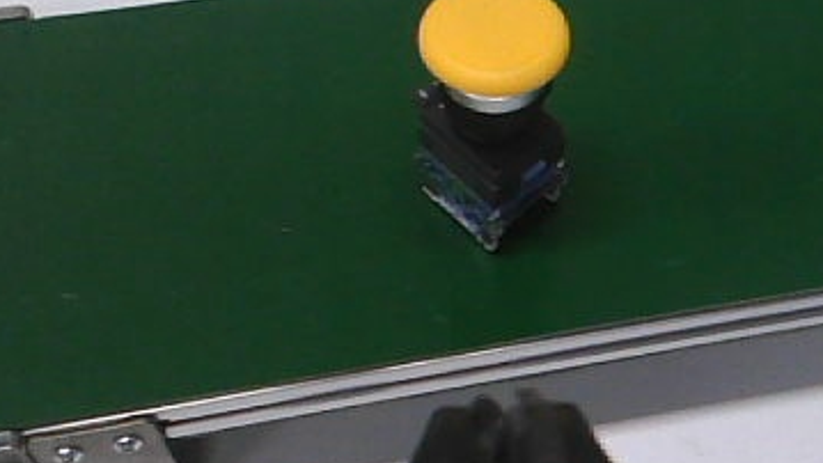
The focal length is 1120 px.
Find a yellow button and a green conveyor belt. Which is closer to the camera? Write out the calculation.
Yellow button: pixel (494, 33), depth ~ 27.9 cm
Green conveyor belt: pixel (102, 214), depth ~ 33.6 cm
Depths: 27.9 < 33.6
Closer to the camera: yellow button
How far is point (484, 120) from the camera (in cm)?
29.1
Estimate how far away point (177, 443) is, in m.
0.349
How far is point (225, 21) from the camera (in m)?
0.380
